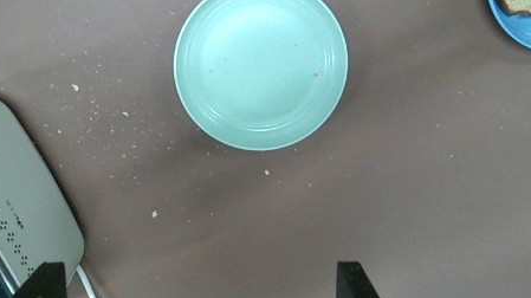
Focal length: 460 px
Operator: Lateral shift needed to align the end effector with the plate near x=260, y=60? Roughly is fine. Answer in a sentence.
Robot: It comes to 4 centimetres right.
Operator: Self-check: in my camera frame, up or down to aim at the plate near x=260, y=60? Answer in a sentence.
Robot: It's up.
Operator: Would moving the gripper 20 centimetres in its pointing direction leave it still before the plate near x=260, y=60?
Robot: yes
